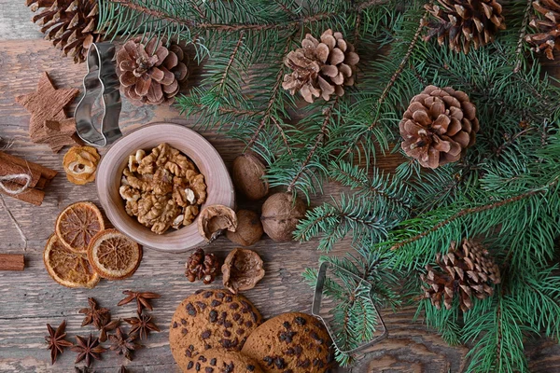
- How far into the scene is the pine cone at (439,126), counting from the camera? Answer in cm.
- Close to 67.7cm.
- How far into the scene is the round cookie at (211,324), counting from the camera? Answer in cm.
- Close to 77.7cm.
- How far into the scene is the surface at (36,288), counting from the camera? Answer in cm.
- Close to 80.7cm.
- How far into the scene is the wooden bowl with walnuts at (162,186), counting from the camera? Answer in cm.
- Close to 76.7cm.
